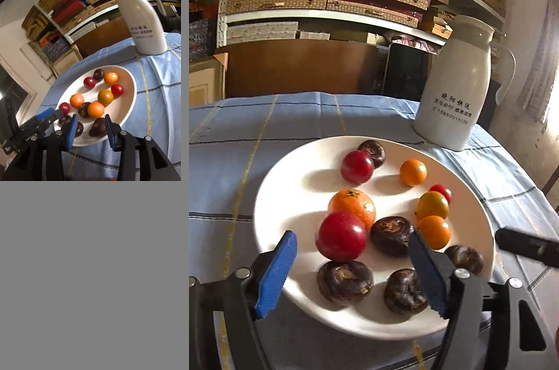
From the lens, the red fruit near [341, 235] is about 13.3 cm away.
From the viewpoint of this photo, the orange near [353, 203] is 17.3 cm away.
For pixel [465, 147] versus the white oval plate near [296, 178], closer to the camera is the white oval plate near [296, 178].
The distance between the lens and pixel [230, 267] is 13.6 cm.
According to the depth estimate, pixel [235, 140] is 27.4 cm from the camera.
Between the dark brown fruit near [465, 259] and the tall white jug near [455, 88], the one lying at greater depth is the tall white jug.
